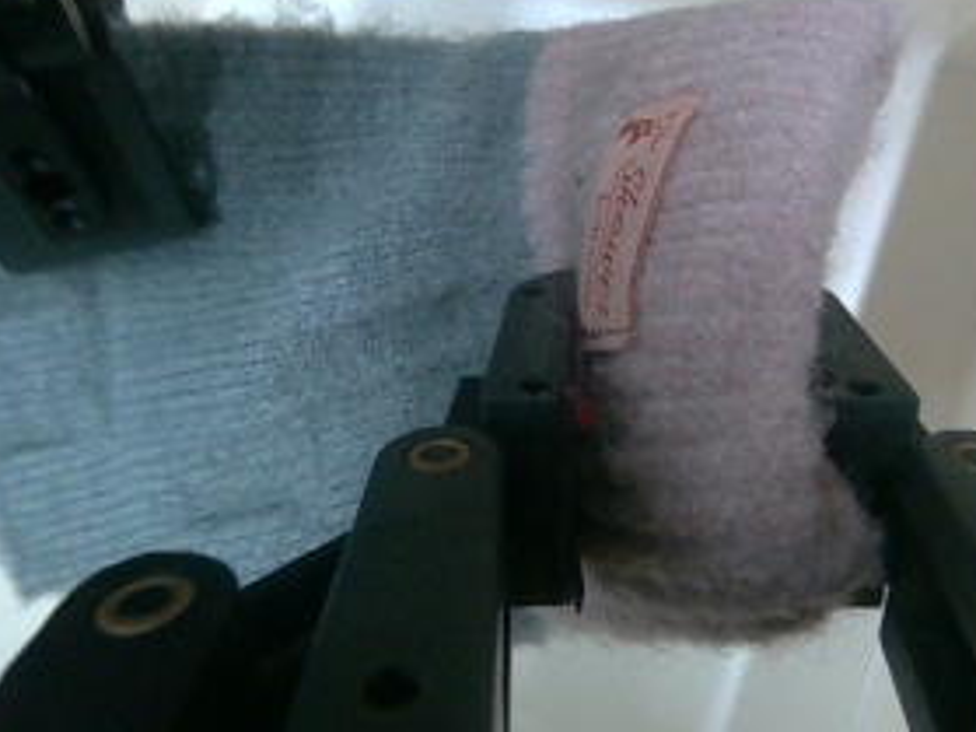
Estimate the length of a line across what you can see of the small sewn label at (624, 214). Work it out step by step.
Physical size ≈ 3.4 cm
Edges: (586, 348), (657, 103)
Size in pixels = √((657 − 586)² + (348 − 103)²) = 255 px
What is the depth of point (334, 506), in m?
0.111
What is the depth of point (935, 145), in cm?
17.9
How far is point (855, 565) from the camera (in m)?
0.076
